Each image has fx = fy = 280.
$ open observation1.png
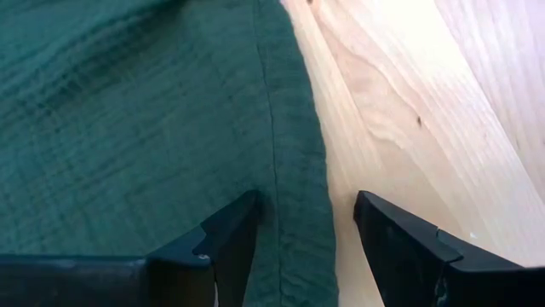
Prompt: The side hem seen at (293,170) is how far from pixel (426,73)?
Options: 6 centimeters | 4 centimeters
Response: 6 centimeters

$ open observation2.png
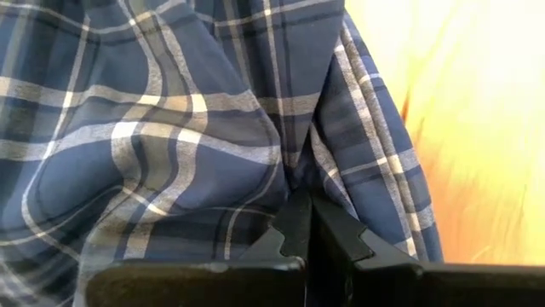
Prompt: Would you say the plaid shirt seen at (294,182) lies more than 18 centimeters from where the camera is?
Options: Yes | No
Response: No

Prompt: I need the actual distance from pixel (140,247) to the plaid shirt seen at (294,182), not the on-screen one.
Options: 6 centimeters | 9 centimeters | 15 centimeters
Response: 6 centimeters

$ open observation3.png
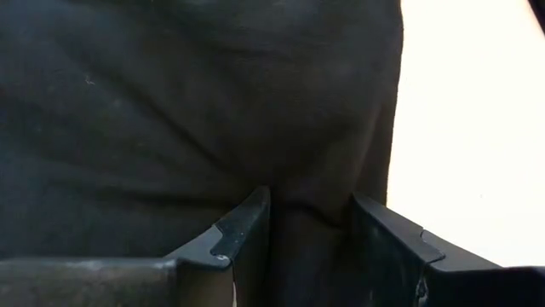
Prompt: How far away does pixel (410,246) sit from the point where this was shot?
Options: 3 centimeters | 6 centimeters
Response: 6 centimeters

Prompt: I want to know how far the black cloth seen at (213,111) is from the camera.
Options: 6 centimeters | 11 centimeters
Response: 11 centimeters

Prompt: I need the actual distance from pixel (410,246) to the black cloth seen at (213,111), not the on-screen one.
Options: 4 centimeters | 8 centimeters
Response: 8 centimeters

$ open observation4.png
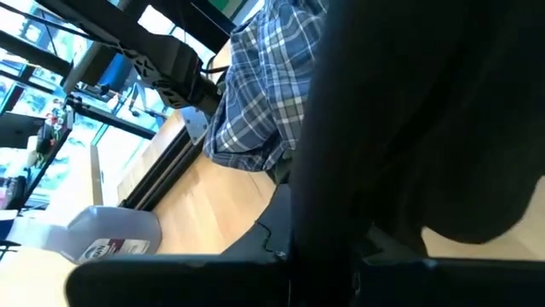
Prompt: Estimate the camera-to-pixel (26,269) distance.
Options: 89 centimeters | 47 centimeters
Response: 89 centimeters

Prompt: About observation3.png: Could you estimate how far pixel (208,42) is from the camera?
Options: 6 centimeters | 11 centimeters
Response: 11 centimeters

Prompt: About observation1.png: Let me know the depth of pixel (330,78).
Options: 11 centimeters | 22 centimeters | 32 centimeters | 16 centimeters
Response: 11 centimeters

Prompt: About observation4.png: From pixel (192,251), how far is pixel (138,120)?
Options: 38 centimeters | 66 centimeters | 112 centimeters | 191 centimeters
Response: 191 centimeters

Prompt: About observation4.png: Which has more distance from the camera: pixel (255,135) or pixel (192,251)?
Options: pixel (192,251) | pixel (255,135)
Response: pixel (192,251)

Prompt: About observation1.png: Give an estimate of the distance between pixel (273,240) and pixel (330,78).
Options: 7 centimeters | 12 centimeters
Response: 7 centimeters

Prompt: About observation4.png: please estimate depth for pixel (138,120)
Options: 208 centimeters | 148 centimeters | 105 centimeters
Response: 208 centimeters

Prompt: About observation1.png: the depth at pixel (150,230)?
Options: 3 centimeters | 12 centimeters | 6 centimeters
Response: 12 centimeters

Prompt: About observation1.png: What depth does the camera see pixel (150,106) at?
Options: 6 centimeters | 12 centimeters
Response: 12 centimeters

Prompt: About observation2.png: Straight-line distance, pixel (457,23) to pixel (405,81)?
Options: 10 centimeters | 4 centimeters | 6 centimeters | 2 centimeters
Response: 2 centimeters

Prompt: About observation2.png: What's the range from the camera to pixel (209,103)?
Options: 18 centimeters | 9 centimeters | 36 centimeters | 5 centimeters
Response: 9 centimeters

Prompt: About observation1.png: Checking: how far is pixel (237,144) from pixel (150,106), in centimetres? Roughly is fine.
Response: 4 centimeters

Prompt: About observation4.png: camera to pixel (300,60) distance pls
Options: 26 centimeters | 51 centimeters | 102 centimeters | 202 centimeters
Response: 26 centimeters

